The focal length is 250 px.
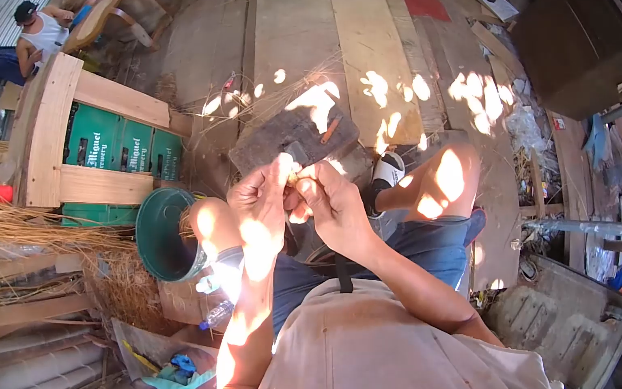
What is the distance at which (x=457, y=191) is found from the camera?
0.41m

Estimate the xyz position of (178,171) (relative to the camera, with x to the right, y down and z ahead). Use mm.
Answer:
(-638, -118, 1086)

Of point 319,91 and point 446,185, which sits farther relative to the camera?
point 319,91

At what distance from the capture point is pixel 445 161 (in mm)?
434

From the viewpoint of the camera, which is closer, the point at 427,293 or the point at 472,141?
the point at 427,293

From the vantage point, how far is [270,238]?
265mm

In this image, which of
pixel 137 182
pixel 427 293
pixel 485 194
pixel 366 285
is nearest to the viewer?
pixel 427 293

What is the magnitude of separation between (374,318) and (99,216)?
894mm

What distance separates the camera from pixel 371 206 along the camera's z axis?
0.80 metres

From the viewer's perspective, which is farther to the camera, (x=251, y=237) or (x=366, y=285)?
(x=366, y=285)

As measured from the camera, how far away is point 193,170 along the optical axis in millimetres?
1029

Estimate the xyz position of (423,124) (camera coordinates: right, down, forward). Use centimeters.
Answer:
(43.3, -27.1, 86.4)

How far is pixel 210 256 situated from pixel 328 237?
1.022ft

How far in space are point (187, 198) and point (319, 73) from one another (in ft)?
2.28

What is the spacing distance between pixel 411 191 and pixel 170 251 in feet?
2.77

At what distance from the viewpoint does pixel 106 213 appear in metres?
0.67

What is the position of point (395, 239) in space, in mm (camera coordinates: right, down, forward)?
(177, 93, 499)

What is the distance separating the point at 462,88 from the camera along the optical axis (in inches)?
35.32

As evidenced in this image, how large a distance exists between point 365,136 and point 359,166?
13.17 inches

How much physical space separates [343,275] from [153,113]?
91.1 cm

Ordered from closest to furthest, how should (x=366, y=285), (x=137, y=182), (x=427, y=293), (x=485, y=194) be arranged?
1. (x=427, y=293)
2. (x=366, y=285)
3. (x=137, y=182)
4. (x=485, y=194)

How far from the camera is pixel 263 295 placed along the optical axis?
0.29 metres

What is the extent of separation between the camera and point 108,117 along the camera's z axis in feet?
2.15
